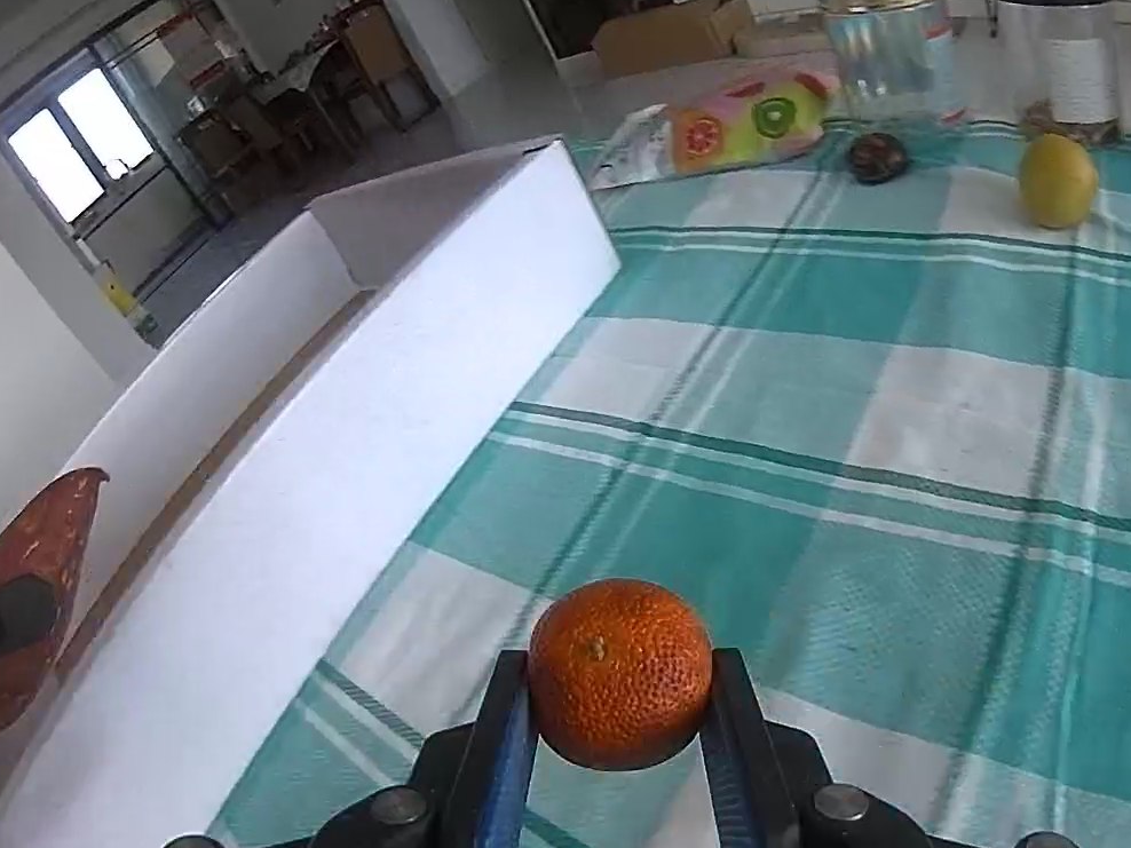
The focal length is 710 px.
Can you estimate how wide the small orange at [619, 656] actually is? around 2.9 cm
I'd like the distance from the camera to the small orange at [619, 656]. around 10.4 cm
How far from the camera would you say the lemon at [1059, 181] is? around 28.6 cm
